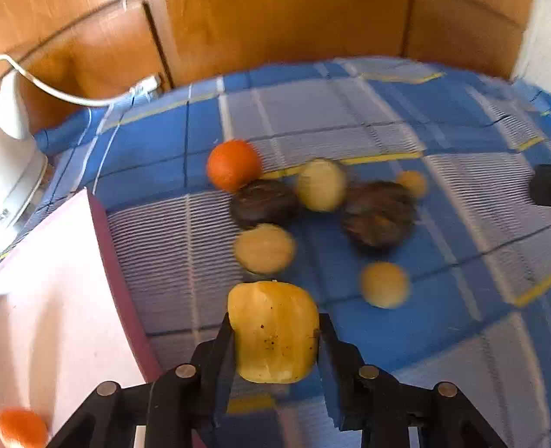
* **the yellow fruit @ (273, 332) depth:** 3.7 in
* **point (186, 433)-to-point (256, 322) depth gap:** 1.9 in
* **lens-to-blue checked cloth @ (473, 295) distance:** 5.5 in
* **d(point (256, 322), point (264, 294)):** 0.5 in
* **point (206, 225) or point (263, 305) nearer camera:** point (263, 305)
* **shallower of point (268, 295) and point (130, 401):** point (130, 401)
